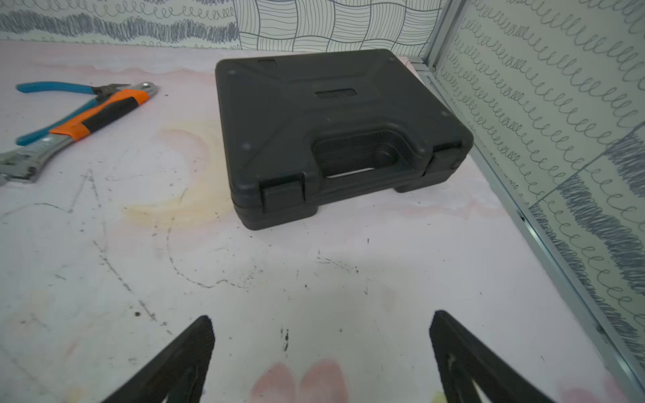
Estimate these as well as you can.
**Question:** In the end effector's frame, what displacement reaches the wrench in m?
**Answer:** 0.260 m to the left, 0.049 m up, 0.203 m forward

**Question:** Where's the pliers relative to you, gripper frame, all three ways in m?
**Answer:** 0.350 m to the left, 0.077 m up, 0.256 m forward

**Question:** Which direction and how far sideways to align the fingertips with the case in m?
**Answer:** 0.012 m to the right

